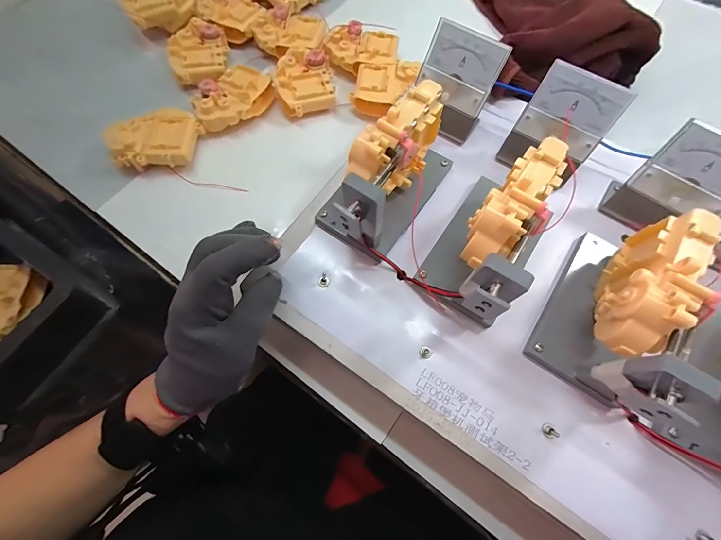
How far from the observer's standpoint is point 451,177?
0.304 meters

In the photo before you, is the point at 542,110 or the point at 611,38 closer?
the point at 542,110

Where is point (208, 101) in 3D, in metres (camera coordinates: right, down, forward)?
(-0.175, -0.194, 0.376)

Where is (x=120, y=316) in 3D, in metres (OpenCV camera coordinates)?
(-0.281, 0.055, 0.382)

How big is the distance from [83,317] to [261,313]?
0.810 feet

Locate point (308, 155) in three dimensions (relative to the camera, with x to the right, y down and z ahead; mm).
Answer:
(-70, -155, 441)

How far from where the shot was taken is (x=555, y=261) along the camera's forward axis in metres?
0.274

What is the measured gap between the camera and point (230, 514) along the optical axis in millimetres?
382

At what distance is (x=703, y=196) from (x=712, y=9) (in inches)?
19.99

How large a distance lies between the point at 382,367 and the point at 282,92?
0.345m

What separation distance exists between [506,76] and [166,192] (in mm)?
402

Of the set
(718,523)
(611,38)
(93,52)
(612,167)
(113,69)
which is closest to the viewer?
(718,523)

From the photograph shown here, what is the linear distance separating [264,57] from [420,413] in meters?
0.481

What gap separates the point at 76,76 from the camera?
2.210 feet

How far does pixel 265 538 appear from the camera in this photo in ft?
1.315

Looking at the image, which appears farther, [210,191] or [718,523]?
[210,191]

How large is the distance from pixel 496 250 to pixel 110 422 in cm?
30.4

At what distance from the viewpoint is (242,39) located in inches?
17.70

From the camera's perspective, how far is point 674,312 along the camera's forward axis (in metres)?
0.175

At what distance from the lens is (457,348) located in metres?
0.247

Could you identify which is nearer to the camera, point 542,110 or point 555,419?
point 555,419

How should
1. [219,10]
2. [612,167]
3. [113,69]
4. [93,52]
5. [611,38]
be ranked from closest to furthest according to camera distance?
[612,167] → [611,38] → [219,10] → [93,52] → [113,69]

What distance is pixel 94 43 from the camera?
0.662 meters
